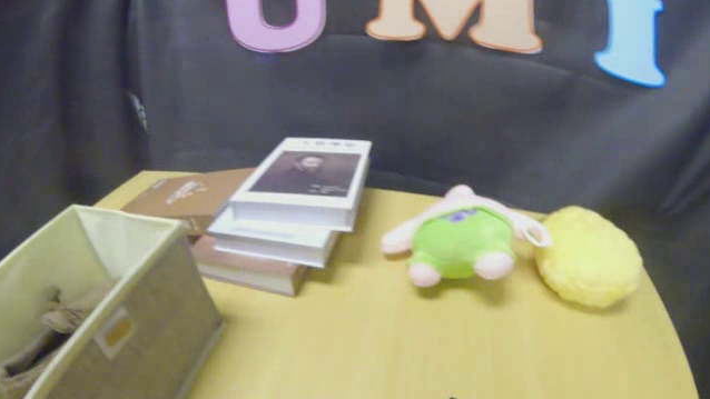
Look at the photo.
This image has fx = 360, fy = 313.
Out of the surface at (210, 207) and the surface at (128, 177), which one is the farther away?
The surface at (128, 177).
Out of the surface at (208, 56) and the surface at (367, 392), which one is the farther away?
The surface at (208, 56).
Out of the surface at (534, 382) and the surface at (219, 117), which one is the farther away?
The surface at (219, 117).
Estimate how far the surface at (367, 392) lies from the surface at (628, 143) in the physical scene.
77.5cm.
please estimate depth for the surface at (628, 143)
63.9cm.
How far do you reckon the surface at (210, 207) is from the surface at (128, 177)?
65.7cm.
